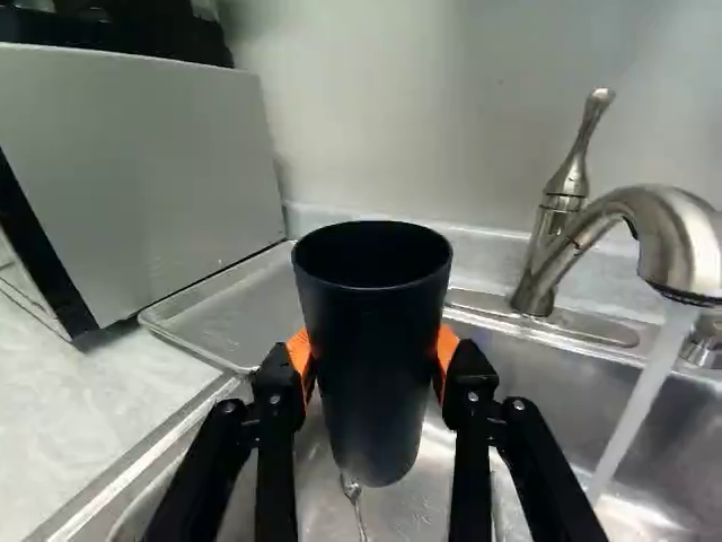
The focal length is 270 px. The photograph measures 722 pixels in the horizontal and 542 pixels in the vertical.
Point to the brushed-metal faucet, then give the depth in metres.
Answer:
[666, 230], 0.151 metres

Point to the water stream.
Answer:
(636, 422)

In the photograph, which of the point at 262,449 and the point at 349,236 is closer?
the point at 262,449

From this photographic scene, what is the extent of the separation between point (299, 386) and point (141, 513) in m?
0.197

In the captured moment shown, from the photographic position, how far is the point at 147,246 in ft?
1.157

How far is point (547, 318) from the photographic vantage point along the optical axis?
36.6 centimetres

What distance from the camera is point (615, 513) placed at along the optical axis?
341 mm

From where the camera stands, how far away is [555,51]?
0.337m

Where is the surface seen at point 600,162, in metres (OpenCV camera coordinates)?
(0.317, -0.166, 0.366)

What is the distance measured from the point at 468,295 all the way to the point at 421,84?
0.338 meters

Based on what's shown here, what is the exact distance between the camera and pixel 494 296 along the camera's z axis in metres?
0.423

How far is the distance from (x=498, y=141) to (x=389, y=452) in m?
0.439

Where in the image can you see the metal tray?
(243, 307)

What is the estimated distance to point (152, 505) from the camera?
0.206m

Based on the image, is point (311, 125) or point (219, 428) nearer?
point (219, 428)

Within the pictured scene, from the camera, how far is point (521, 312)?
0.377 meters

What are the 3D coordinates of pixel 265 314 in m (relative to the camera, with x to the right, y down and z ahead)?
(-0.158, 0.048, 0.402)

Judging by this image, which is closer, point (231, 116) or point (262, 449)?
point (262, 449)

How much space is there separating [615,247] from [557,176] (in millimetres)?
174

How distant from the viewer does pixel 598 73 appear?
329 mm
